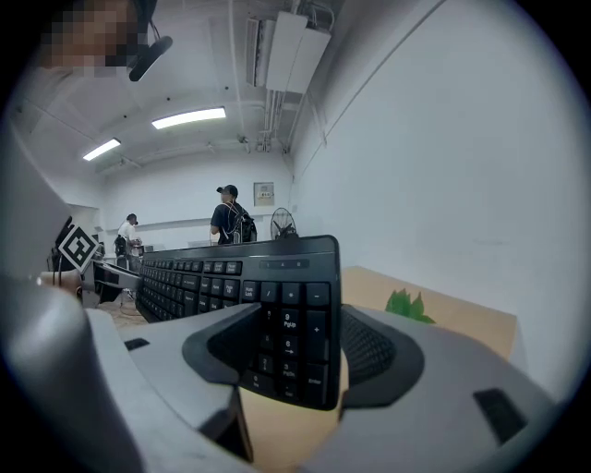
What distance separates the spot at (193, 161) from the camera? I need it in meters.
around 2.479 meters
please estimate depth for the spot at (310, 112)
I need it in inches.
around 63.2 inches
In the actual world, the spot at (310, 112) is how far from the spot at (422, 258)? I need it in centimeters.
around 221.7 centimeters
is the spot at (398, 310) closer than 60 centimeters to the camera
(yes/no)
yes
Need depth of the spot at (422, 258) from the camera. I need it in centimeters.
around 52.5 centimeters
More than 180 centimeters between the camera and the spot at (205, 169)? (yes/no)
yes
